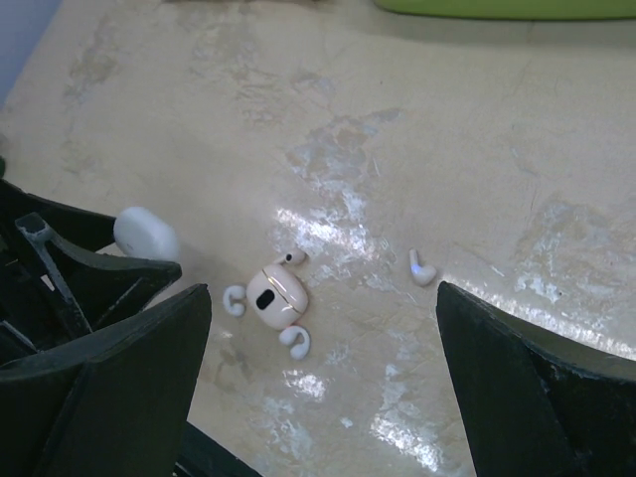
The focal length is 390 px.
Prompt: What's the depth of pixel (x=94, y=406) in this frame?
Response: 7.5 cm

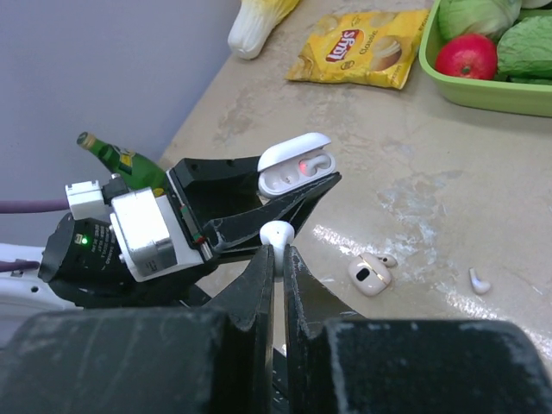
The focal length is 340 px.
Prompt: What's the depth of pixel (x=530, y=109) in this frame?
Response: 42.7 cm

